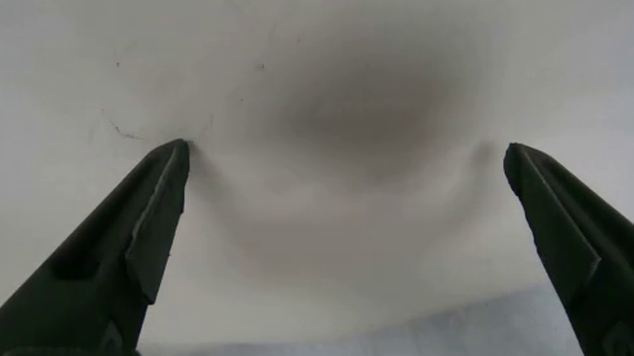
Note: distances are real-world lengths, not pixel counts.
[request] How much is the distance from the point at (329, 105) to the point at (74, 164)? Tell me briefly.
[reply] Best guess: 8.9 centimeters.
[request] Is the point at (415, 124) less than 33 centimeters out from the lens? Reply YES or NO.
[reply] YES.
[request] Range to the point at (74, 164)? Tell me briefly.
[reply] Around 14.3 centimeters.
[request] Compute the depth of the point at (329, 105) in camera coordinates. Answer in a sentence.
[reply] It's about 13.2 centimeters away.
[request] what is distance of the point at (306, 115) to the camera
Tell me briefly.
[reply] Somewhere near 13.5 centimeters.
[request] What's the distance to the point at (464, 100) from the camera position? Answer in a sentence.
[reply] The camera is 13.6 centimeters from the point at (464, 100).
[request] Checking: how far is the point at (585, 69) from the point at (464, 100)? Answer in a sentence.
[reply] They're about 3.8 centimeters apart.
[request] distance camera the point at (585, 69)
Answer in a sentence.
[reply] It's about 13.0 centimeters away.
